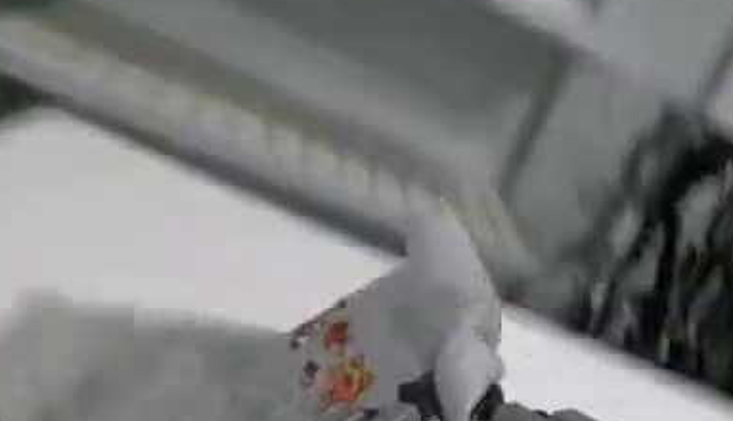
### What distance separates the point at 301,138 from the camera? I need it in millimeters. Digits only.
1077

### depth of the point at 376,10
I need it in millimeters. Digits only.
1227

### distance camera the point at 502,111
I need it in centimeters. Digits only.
131.3

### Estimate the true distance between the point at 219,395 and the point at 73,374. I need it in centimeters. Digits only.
7.5

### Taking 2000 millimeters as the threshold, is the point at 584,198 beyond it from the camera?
No.

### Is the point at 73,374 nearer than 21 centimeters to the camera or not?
No.

